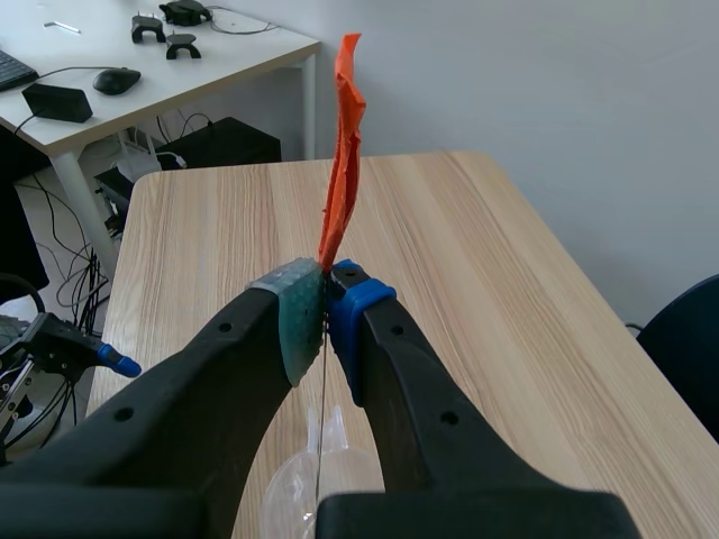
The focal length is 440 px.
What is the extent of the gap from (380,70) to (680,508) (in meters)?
1.00

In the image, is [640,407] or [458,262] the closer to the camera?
[640,407]

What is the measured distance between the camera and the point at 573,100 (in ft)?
2.71

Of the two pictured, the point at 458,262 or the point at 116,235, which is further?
the point at 116,235

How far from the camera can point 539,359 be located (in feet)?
1.60

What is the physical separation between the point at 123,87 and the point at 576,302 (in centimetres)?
90.1

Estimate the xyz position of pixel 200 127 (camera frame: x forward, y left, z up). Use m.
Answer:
(1.330, 0.506, 0.426)

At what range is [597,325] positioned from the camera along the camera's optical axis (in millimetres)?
529

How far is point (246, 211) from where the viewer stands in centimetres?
63.3

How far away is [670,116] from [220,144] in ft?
3.47

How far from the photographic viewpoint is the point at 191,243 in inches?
22.94

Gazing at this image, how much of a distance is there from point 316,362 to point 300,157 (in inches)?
40.02

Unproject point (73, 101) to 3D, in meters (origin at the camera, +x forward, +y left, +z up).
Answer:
(0.753, 0.509, 0.288)

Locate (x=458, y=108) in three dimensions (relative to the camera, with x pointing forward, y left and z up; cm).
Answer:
(98.6, -20.7, 35.8)

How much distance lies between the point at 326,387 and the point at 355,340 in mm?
363

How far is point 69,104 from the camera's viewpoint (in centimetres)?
75.8

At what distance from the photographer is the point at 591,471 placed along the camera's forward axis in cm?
40.5

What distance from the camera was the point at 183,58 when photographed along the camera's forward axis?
0.99 meters

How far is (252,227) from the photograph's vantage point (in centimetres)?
61.2

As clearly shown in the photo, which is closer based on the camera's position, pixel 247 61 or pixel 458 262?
pixel 458 262

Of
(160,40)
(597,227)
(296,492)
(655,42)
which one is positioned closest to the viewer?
(296,492)

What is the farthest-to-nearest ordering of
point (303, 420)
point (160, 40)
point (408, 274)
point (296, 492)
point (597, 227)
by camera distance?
point (160, 40) > point (597, 227) > point (408, 274) > point (303, 420) > point (296, 492)

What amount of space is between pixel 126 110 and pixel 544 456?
0.87 metres
